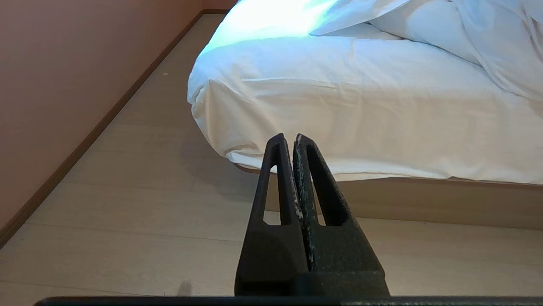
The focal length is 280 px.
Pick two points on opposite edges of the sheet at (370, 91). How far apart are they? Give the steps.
Real size ≈ 38.6 cm
Opposite edges: (360, 179), (377, 31)
Apparent size = √((377 − 360)² + (179 − 31)²) = 149 px
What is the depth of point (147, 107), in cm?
149.0
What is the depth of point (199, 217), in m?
0.986
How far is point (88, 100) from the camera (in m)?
1.261
